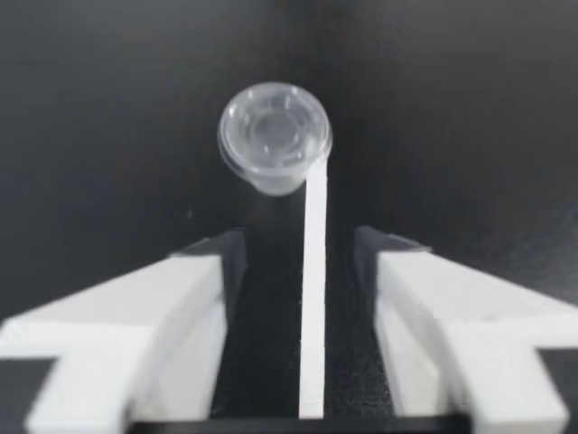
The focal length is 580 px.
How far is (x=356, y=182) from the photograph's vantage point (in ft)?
0.81

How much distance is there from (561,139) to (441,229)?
72 mm

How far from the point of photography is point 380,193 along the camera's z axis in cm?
24.3

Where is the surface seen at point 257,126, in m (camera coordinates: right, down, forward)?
(-0.019, -0.034, 0.224)

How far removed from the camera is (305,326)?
218mm

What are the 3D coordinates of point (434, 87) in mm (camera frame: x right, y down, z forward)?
(59, -59, 267)

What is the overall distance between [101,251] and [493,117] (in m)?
0.18

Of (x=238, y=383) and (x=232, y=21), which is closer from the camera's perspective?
(x=238, y=383)

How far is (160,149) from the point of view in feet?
0.82

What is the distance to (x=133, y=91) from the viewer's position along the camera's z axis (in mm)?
264

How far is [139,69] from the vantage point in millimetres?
270

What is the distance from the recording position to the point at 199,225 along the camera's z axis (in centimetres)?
23.6

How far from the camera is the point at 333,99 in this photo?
0.26 meters

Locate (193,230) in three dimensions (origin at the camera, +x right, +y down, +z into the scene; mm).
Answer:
(-46, 7, 235)

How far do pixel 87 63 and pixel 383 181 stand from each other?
14.9 centimetres

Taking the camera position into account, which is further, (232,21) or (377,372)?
(232,21)

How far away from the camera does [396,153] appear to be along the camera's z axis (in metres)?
0.25

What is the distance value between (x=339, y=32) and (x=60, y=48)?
0.439 feet

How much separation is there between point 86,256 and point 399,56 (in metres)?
0.17

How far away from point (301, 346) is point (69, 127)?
142mm
